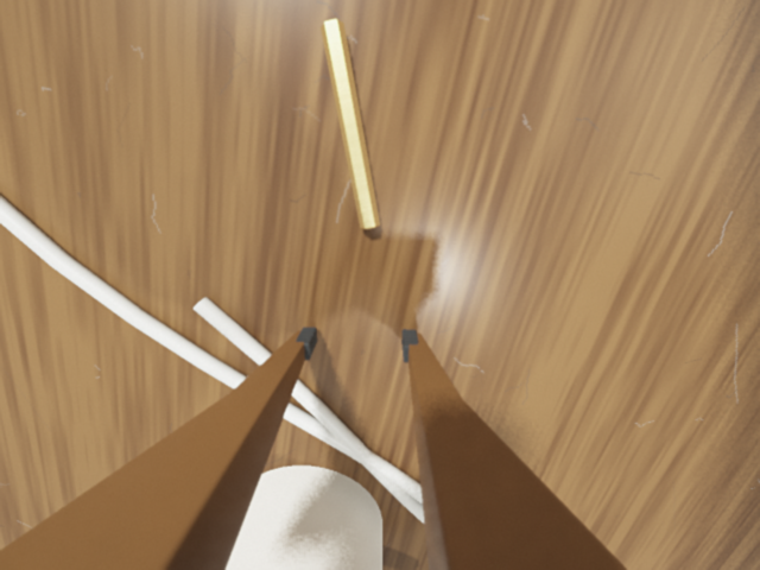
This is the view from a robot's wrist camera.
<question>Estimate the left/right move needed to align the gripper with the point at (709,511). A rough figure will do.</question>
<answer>Probably 190mm right.</answer>
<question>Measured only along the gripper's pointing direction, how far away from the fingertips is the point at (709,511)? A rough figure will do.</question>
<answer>6mm ahead.</answer>
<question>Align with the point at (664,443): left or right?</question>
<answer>Right, as far as I can tell.</answer>
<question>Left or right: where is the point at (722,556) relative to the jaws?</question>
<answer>Should be right.</answer>
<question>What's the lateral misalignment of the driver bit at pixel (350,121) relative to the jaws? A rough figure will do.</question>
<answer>1mm left, roughly.</answer>
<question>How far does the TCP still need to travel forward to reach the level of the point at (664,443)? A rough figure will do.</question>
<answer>Around 5mm forward.</answer>
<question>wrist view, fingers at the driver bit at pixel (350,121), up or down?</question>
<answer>Move up in the image.</answer>
